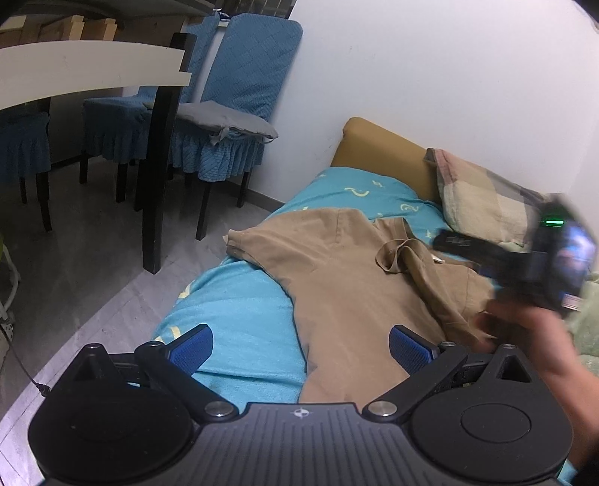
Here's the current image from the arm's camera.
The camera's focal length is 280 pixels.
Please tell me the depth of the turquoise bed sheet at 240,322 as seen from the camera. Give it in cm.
Somewhere near 26.9cm.
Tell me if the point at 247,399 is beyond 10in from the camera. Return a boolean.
False
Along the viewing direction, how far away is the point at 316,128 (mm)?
About 1101mm.
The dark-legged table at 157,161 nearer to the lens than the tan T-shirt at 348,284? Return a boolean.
False
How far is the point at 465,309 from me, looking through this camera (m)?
The depth is 0.385m.
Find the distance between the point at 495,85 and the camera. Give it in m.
I'd estimate 0.779m.
